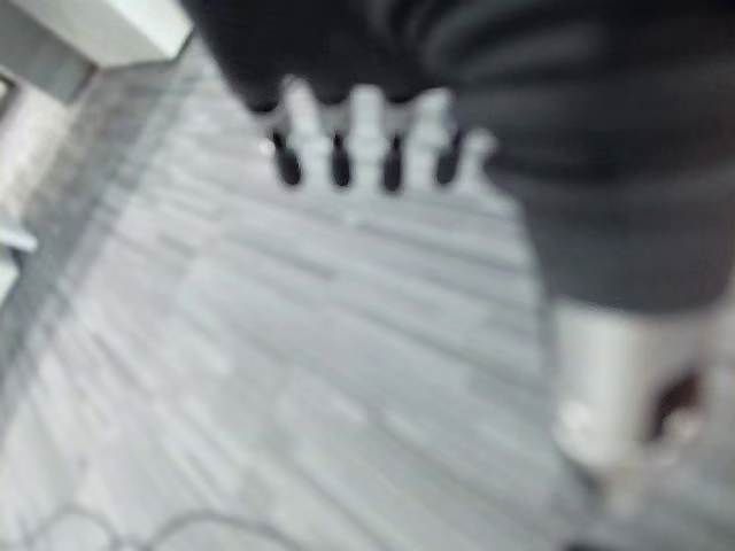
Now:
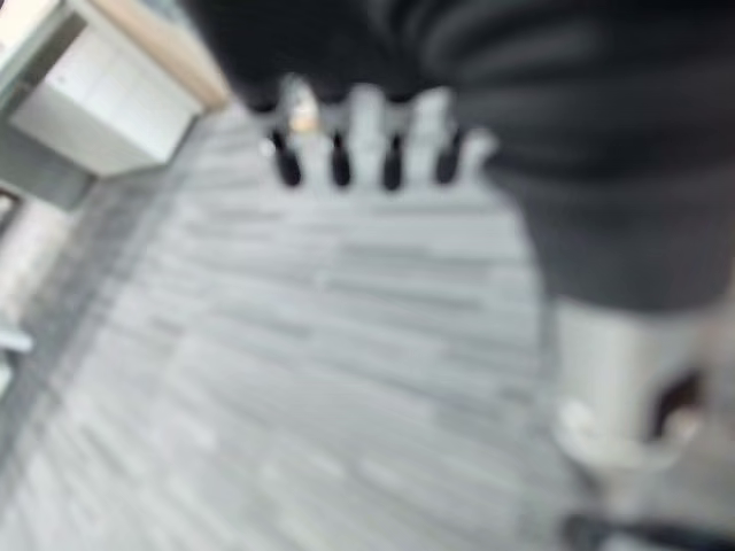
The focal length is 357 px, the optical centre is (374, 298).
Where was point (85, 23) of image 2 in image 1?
out of view
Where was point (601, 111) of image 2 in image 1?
on the gripper
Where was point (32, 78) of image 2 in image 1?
out of view
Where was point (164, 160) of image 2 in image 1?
[172, 55]
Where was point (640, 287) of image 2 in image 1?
on the gripper
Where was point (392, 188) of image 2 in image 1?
on the gripper
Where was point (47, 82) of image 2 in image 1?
out of view
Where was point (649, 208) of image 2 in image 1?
on the gripper
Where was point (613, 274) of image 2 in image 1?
on the gripper
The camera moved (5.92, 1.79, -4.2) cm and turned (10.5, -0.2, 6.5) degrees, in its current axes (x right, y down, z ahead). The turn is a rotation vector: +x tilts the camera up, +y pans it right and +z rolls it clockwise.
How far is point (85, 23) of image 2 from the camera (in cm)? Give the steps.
Same point in image 1: out of view, so can't triangulate
Depth ≈ 129.0 cm
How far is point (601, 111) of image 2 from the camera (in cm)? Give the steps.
Same point in image 1: it moves with the camera, so can't triangulate
Depth ≈ 5.7 cm
